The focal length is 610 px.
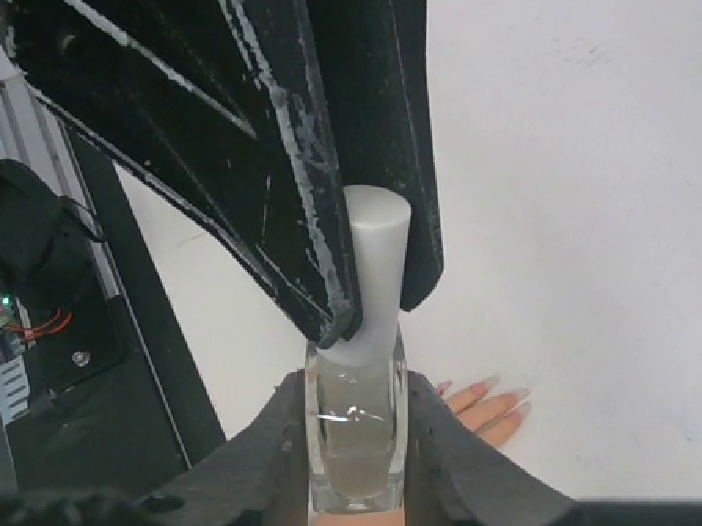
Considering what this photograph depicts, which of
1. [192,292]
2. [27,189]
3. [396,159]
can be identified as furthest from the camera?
[192,292]

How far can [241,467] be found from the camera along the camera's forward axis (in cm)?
8.7

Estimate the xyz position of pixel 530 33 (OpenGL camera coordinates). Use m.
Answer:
(0.185, 0.235, -0.646)

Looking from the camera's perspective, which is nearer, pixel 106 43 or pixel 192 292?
pixel 106 43

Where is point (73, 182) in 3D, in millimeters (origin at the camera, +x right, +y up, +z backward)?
(-284, 81, -639)

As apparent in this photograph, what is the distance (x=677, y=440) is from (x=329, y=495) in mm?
387

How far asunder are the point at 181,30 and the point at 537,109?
544 millimetres

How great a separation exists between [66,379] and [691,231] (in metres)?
0.54

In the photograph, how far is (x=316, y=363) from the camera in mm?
119

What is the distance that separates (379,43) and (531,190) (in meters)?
0.47

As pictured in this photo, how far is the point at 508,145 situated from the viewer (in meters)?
0.58

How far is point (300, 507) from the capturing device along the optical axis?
10.7cm

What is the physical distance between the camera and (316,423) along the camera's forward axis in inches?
4.74

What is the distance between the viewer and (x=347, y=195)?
4.17 inches

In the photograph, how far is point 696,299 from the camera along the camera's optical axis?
1.551 feet

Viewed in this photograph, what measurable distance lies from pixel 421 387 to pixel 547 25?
24.14 inches

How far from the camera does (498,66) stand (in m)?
0.63

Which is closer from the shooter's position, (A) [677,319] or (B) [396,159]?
(B) [396,159]

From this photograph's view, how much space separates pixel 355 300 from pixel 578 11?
651mm

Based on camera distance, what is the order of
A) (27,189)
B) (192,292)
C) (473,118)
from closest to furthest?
(27,189)
(192,292)
(473,118)

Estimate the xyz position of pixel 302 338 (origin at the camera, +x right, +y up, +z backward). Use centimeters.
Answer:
(-4.0, -6.3, -50.7)

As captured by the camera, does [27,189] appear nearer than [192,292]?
Yes

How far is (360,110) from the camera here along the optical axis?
0.351ft
